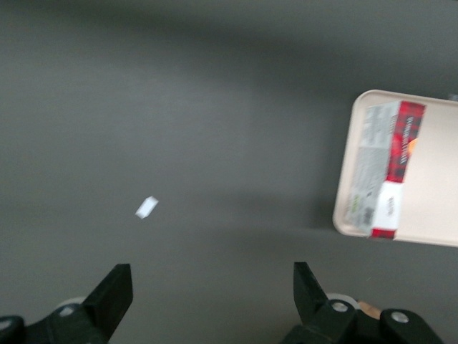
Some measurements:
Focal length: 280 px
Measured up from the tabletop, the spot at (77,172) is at 0.0 centimeters.
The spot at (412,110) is 10.5 centimeters above the tabletop.
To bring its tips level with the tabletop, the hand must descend 34.3 centimeters.
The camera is 49.9 centimeters above the tabletop.
